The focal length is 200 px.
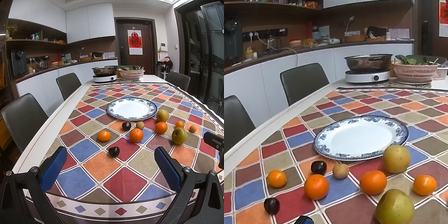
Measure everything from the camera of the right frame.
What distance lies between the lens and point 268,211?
0.877ft

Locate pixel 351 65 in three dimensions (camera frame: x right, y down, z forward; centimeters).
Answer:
(7.2, -25.5, 106.4)

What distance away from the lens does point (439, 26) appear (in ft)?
6.926

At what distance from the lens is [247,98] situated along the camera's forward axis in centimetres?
120.4

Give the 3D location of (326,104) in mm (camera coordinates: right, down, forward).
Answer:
(-40, -32, 784)

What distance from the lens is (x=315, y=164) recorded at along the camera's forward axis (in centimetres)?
34.4

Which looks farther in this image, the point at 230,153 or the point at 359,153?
the point at 230,153

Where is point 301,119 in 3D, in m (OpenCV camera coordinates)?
(-0.116, 0.022, 0.659)

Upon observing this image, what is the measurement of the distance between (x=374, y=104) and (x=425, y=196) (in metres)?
0.464

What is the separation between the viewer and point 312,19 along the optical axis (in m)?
2.500

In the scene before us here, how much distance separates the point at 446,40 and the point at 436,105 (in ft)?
6.664

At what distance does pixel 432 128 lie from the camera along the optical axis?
1.484ft

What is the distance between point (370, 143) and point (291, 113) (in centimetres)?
41.4

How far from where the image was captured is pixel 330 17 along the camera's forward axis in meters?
2.450

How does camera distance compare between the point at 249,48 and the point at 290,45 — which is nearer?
the point at 249,48

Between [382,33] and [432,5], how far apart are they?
2.562 feet

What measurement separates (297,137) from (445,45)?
2369 mm

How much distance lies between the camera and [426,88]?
0.841m

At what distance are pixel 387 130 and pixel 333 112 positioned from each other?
0.256 meters

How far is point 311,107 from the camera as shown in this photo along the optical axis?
2.540ft

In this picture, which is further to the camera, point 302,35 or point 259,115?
point 302,35

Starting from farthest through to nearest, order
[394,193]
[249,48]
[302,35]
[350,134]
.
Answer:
[302,35], [249,48], [350,134], [394,193]

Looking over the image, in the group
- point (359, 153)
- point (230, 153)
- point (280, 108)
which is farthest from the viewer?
point (280, 108)
